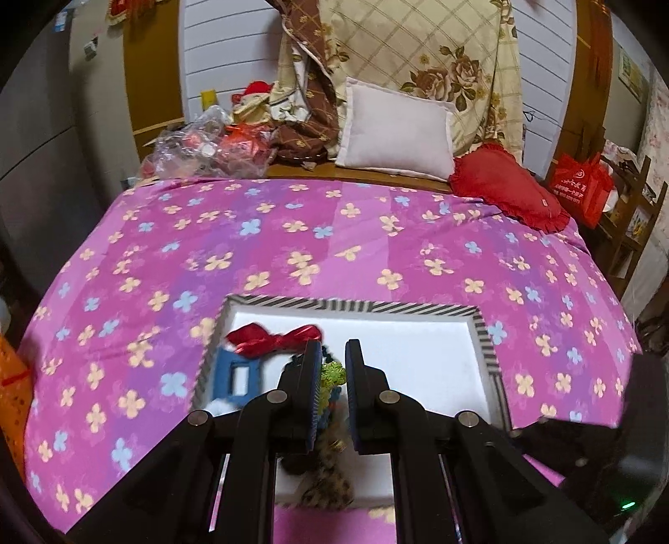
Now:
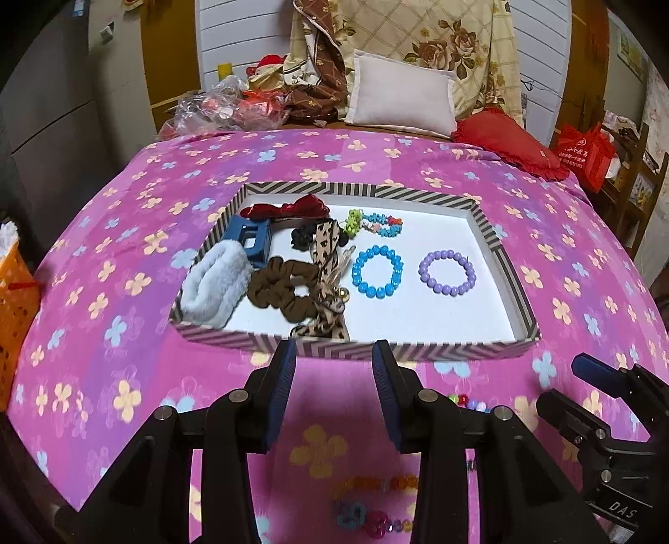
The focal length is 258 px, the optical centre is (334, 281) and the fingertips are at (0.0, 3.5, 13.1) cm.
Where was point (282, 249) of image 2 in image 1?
[275, 384]
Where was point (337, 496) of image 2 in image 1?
out of view
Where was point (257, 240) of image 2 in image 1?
[250, 386]
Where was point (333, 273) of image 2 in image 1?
[330, 428]
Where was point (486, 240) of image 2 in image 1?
[485, 360]
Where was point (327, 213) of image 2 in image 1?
[320, 340]
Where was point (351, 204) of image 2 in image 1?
[346, 318]
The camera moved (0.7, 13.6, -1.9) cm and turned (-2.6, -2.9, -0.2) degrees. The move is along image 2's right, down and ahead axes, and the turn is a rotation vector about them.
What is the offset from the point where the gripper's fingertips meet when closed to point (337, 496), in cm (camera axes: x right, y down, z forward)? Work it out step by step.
Same point in image 1: out of view, so can't triangulate
Depth by eye ≈ 13.2 cm
Right of the camera ≈ 0.2 cm
Down from the camera ≈ 14.8 cm
From the fingertips = (right, down, depth) − fingertips = (0.2, 14.8, 13.2) − (0.0, 3.5, 13.1) = (0.2, 11.3, 0.1) cm
Is that point where the fingertips would close? no
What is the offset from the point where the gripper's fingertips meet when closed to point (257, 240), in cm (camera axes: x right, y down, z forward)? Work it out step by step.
Same point in image 1: (250, 386)
Lens distortion: too large to triangulate
Depth by eye ≈ 25.9 cm
Right of the camera ≈ -8.1 cm
Down from the camera ≈ -4.3 cm
From the fingertips = (right, down, depth) − fingertips = (-8.1, -4.3, 25.9) − (0.0, 3.5, 13.1) = (-8.1, -7.8, 12.8) cm
Is that point where the fingertips would close? no
